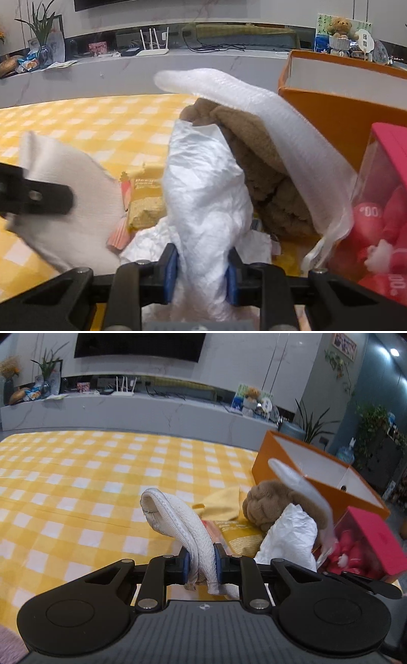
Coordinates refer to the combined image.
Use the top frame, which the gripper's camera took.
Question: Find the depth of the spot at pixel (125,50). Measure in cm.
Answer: About 187.1 centimeters

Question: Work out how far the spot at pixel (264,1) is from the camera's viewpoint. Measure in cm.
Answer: About 157.4 centimeters

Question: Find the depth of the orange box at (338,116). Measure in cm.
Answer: About 19.6 centimeters

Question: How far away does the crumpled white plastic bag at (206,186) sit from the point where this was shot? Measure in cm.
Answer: About 11.7 centimeters

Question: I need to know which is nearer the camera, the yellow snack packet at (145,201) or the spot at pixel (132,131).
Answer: The yellow snack packet at (145,201)

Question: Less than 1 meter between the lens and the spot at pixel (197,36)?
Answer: Nope

